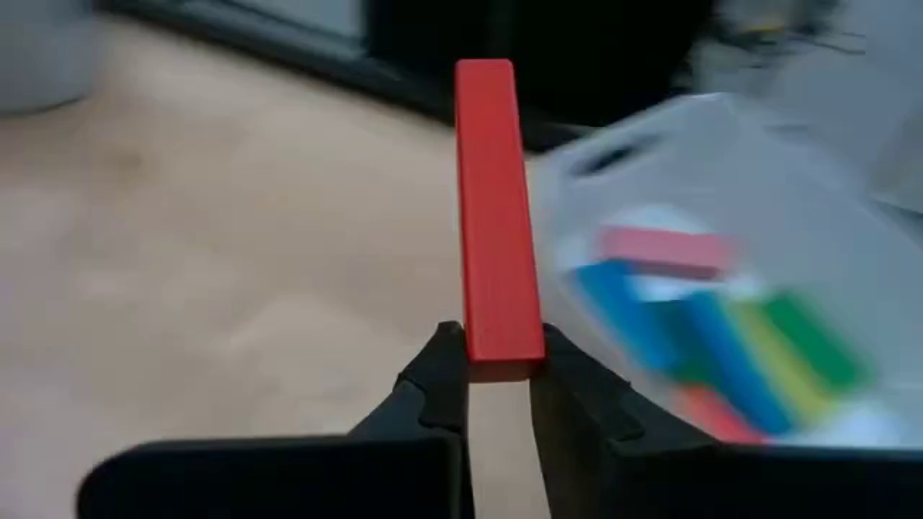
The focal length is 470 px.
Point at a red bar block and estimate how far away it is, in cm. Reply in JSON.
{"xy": [665, 253], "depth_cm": 27.3}
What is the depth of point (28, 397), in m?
0.224
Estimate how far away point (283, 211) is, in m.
0.293
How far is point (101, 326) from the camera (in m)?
0.246
